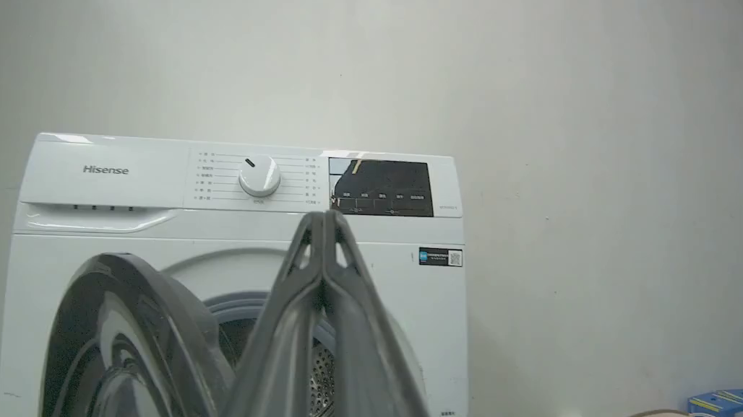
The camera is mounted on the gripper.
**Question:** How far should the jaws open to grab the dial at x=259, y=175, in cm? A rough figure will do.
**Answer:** 6 cm.

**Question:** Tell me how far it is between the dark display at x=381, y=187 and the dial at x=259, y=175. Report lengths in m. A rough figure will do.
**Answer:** 0.17 m.

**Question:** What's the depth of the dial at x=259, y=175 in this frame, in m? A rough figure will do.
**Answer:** 0.49 m.

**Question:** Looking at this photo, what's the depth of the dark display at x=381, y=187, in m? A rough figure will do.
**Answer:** 0.51 m.

